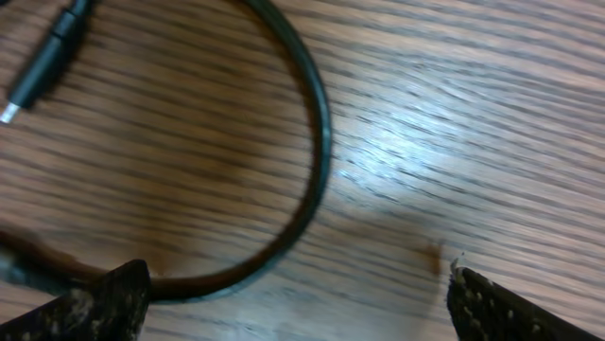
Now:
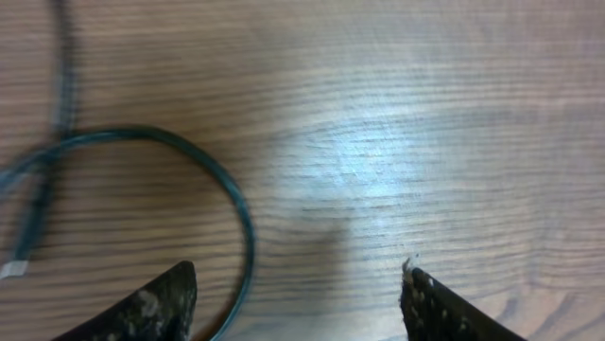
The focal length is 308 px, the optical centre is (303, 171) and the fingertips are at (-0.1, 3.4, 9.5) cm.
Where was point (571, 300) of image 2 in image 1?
out of view
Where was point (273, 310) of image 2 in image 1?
[314, 280]
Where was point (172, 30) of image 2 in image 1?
out of view
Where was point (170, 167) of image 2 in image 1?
[251, 51]
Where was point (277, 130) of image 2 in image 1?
[407, 50]
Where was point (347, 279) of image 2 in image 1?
[417, 275]
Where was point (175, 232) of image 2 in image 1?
[228, 142]
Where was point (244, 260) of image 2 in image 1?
[300, 206]
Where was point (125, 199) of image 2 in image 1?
[174, 73]
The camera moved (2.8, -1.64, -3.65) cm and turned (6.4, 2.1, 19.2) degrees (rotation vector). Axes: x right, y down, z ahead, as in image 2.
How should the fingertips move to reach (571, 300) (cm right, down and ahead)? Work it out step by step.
In image 1: out of view, so can't triangulate
Estimated depth ≈ 15.2 cm
Right of the camera ≈ 13.4 cm
Down from the camera ≈ 6.5 cm
Offset = (right, down, depth) - fingertips = (13.4, 6.5, 15.2) - (-0.1, 3.4, 9.5) = (13.5, 3.1, 5.7) cm
Would closing now pinch that exact spot? no
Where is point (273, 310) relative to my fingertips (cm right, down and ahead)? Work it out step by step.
In image 1: (314, 280)
Lens distortion: small
With the camera's turn undone = (314, 280) rotated by (-6.4, -2.1, -19.2) degrees = (346, 311)
Parallax in x = 346 - 273 = 73 px
Pixels from centre = 346 - 303 = 43 px
Depth = (focal length · move right - pixels from centre · move ahead) / parallax = (308 · 2.8 - 43 · (-3.65)) / 73 = (862.4 - (-156.95)) / 73 = 1019.35 / 73 = 14.0 cm
Right of the camera = (x - centre x) · depth / focal length = (273 - 303) · 14.0 / 308 = -1.4 cm
Down from the camera = (y - centre y) · depth / focal length = (310 - 171) · 14.0 / 308 = 6.3 cm
Offset = (right, down, depth) - fingertips = (-1.4, 6.3, 14.0) - (-0.1, 3.4, 9.5) = (-1.3, 2.9, 4.5) cm
Would closing now pinch that exact spot? no
